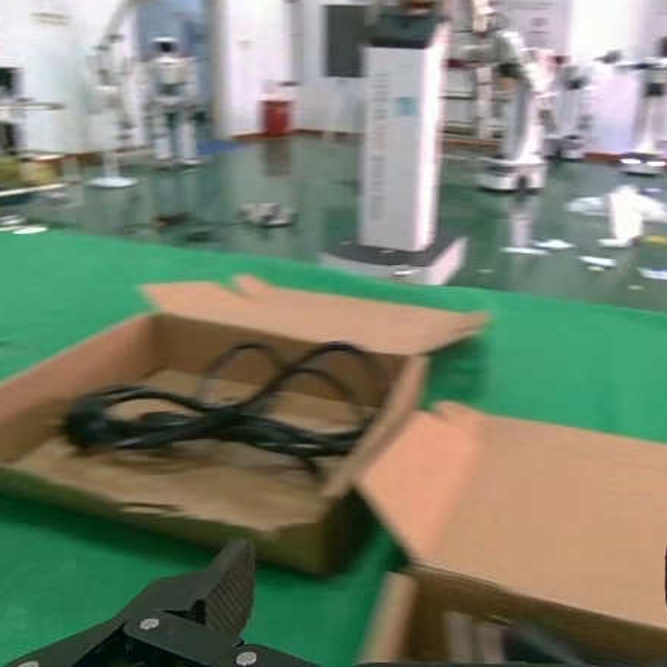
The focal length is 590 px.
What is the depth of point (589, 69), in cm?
620.9
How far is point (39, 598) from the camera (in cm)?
29.5
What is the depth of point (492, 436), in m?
0.439
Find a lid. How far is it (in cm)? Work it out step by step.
Location: (387, 329)
Edges: (144, 287), (464, 338)
Span in the image = √((464 - 144)² + (338 - 287)²) = 324 px
Physical span ≈ 30.7 cm
Distance = focal length · physical span / span in the image = 590 · 30.7 / 324 = 55.9 cm
